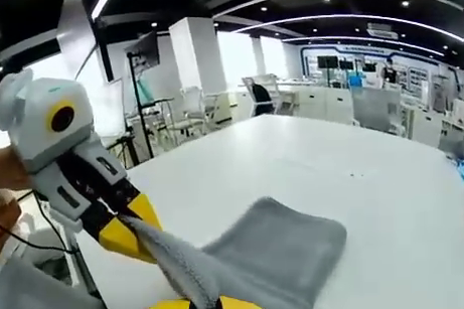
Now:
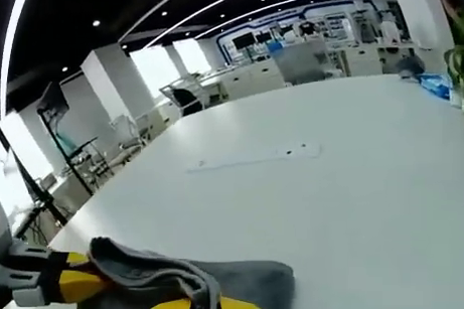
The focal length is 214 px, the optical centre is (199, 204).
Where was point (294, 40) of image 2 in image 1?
[374, 82]
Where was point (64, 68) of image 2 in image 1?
[154, 24]
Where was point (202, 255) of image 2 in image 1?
[294, 209]
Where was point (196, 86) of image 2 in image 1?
[273, 87]
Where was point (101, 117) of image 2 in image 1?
[174, 80]
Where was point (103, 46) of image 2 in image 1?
[196, 17]
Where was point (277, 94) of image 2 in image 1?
[346, 129]
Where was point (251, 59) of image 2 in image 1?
[328, 82]
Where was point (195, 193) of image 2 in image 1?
[286, 175]
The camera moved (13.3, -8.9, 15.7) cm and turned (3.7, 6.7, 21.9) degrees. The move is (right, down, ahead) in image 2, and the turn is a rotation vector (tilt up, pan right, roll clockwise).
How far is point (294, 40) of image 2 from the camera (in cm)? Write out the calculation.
Match in image 1: (374, 82)
Lens distortion: too large to triangulate
Depth by eye ~ 207.4 cm
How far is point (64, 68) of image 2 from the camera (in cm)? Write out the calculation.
Match in image 1: (154, 24)
Lens distortion: too large to triangulate
Depth by eye ~ 329.6 cm
